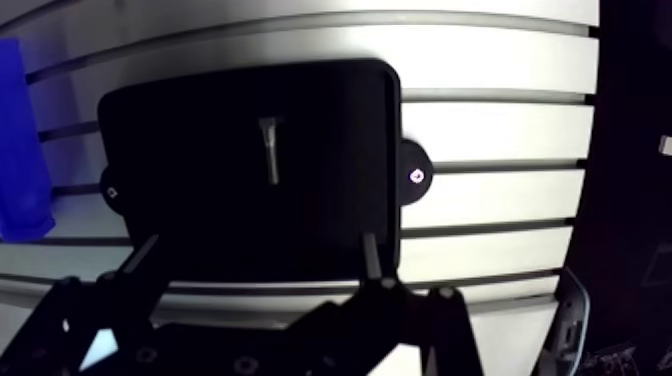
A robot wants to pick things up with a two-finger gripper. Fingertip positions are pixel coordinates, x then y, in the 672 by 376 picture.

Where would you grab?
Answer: [[249, 149], [294, 148]]

